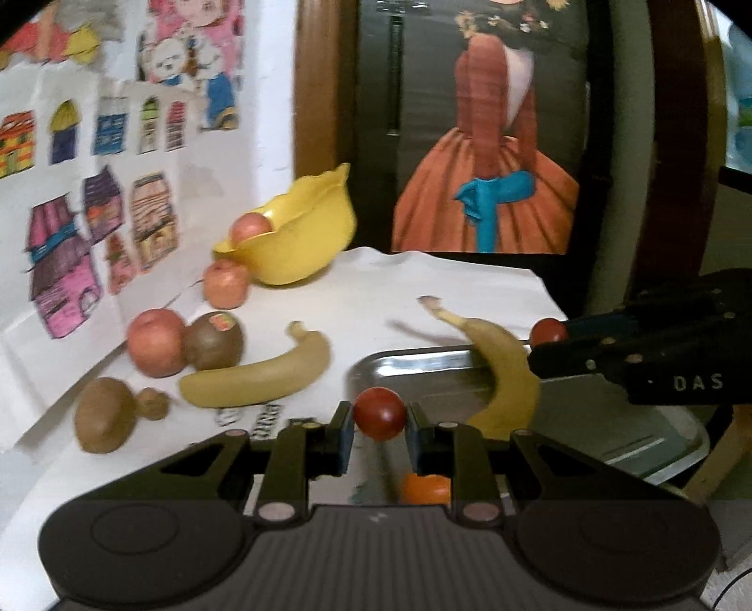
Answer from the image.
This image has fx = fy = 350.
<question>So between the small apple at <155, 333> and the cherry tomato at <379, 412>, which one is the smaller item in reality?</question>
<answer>The cherry tomato.</answer>
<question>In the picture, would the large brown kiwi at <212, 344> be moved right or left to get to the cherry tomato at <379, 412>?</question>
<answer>Right.</answer>
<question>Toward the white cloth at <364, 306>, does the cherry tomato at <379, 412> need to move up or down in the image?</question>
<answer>Up.</answer>
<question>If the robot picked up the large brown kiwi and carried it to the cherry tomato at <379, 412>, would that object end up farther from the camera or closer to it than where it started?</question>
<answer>Closer.</answer>
